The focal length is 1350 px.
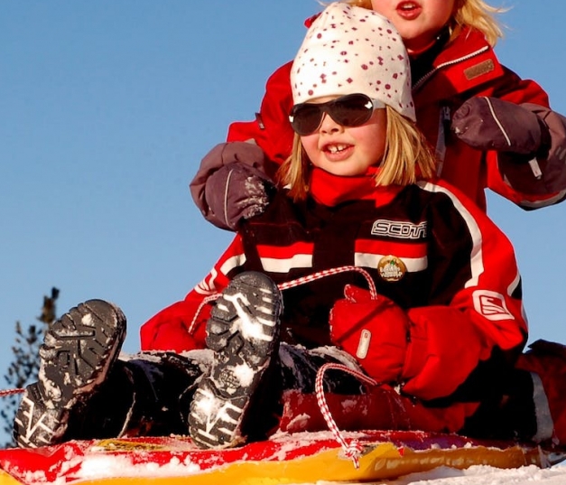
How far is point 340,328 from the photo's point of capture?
4.01 m

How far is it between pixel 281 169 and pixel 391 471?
1353mm

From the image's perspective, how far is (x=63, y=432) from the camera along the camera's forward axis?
387 cm

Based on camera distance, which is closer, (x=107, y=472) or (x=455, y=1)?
(x=107, y=472)

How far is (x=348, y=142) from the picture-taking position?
4.40 metres

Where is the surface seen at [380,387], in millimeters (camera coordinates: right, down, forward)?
(293, 437, 4077)

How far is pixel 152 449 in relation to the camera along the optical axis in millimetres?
3760

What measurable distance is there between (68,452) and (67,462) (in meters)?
0.04

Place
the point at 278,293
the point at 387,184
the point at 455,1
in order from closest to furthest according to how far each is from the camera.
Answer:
the point at 278,293
the point at 387,184
the point at 455,1

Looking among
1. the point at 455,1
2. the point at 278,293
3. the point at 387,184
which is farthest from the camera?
the point at 455,1

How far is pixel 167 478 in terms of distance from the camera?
3.64m

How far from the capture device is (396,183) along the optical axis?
14.4ft

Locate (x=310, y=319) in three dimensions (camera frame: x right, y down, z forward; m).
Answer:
(0.09, 0.25, 4.41)

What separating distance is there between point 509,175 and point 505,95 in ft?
1.20

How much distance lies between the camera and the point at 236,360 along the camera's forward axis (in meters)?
3.58

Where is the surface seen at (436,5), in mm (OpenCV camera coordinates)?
(582, -897, 5085)

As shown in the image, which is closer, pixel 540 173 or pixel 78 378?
pixel 78 378

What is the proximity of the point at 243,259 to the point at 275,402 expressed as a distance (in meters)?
0.97

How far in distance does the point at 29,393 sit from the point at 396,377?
1075mm

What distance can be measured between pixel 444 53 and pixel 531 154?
0.54m

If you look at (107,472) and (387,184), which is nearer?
(107,472)

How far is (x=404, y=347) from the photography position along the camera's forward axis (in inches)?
157

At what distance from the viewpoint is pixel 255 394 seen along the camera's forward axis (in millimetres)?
3626
